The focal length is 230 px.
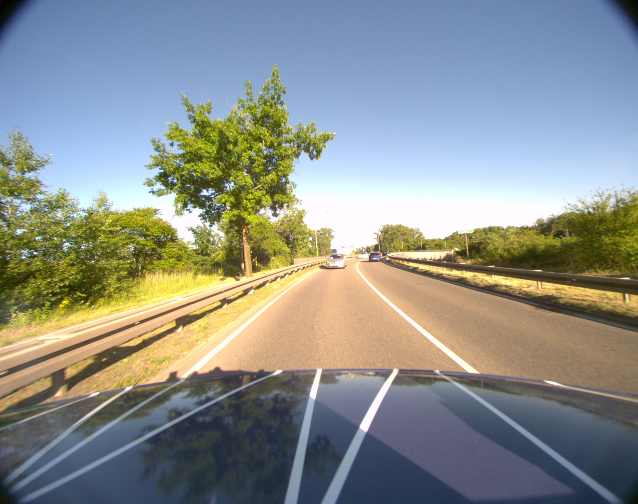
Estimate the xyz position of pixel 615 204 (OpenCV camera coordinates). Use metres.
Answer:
(10.09, -1.62, 7.73)

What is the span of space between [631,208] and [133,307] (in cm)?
1800

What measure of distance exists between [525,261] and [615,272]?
3.54 m

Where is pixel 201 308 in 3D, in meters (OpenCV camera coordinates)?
(-2.51, 1.19, 4.85)

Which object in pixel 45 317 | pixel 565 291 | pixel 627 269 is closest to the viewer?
pixel 565 291

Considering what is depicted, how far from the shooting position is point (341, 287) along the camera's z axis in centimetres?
1074

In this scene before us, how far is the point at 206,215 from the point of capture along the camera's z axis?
10.3 metres

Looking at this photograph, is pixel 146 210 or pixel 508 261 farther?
pixel 146 210

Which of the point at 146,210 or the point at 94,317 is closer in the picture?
the point at 94,317

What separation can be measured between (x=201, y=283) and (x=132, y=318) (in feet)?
21.7

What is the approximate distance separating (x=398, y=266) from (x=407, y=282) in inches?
407

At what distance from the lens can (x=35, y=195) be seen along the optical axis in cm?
654

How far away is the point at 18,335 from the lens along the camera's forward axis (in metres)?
6.18

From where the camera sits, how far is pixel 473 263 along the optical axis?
1497 cm

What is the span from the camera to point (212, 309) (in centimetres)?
515

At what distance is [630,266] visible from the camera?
25.4 ft

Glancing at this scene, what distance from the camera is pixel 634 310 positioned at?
4.87 metres

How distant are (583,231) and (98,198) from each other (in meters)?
20.7

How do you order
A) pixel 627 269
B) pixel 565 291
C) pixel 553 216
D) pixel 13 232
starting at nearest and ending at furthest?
pixel 565 291 → pixel 13 232 → pixel 627 269 → pixel 553 216

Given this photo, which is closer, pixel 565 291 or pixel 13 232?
pixel 565 291

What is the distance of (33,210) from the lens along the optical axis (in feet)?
23.6

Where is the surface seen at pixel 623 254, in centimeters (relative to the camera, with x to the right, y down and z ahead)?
(1011, 10, 752)

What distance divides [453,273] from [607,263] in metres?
5.35
